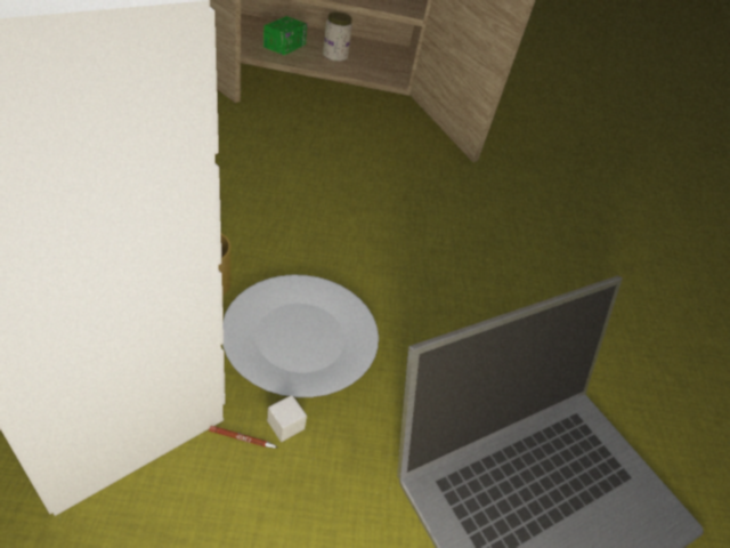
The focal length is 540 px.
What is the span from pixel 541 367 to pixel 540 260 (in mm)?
397

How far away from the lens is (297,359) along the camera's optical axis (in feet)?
2.678

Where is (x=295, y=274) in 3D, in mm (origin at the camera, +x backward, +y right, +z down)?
(-950, -121, 1)

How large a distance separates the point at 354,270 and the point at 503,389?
0.369m

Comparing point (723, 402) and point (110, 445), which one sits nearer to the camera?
point (110, 445)

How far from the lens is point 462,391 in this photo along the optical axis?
0.674m

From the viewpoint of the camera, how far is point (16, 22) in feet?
0.984

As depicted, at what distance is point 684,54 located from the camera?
7.345 feet

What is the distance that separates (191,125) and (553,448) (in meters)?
0.645

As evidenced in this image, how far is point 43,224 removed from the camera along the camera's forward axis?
385mm

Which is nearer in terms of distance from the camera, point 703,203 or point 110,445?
point 110,445

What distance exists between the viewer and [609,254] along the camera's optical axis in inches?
45.17

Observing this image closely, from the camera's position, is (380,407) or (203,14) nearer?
(203,14)

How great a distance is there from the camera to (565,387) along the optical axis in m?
0.805

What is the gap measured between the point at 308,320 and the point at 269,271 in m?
0.130

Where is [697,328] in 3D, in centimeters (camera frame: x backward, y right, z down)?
(-102.3, 62.8, 10.2)

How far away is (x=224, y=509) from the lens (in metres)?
0.647
